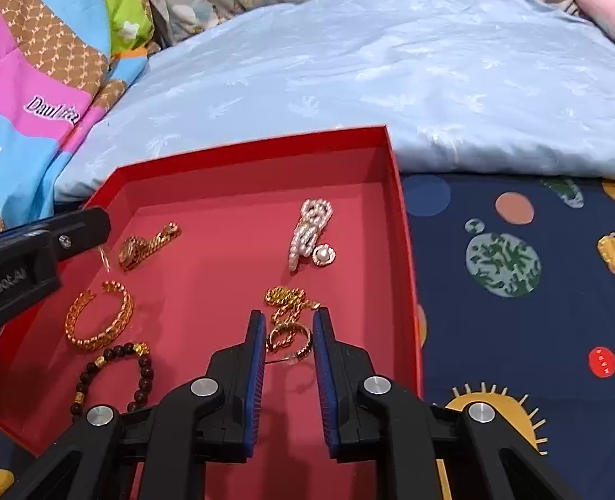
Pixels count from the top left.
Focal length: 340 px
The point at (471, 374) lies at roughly 14.5 cm from the camera.
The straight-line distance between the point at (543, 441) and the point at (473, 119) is 23.9 cm.
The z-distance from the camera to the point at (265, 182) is 26.9 cm.
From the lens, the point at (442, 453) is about 6.8 cm away.
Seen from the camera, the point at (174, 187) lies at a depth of 28.2 cm.
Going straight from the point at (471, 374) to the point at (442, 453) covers 9.1 cm.
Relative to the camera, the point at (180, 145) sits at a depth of 30.2 cm.
